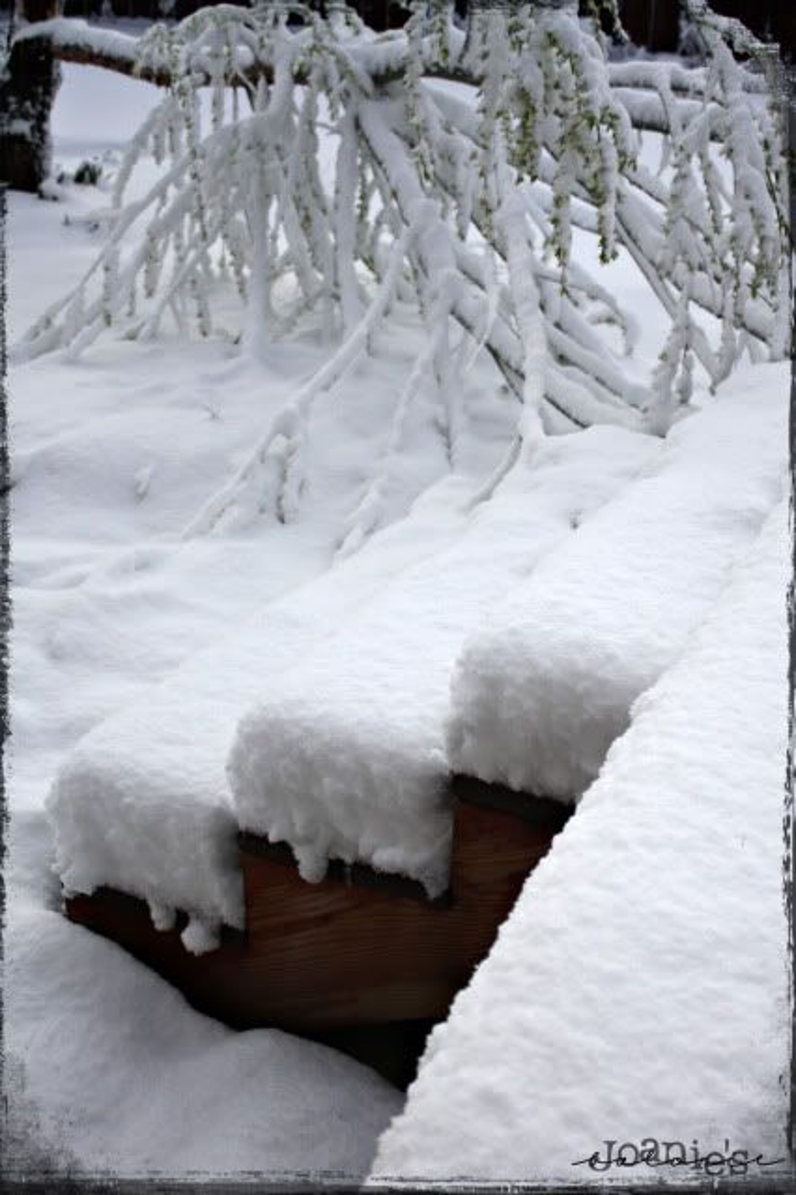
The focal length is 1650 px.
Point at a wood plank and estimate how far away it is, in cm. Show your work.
Location: (350, 932)
Endpoints: (167, 977), (563, 823)
Size in pixels = √((563 − 167)² + (977 − 823)²) = 425 px
Physical size ≈ 57.0 cm
Depth = focal length × physical size / size in pixels = 1650 × 57.0 / 425 = 221.3 cm
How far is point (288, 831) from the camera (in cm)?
216.9
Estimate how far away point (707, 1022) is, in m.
1.48
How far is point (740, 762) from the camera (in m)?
1.73
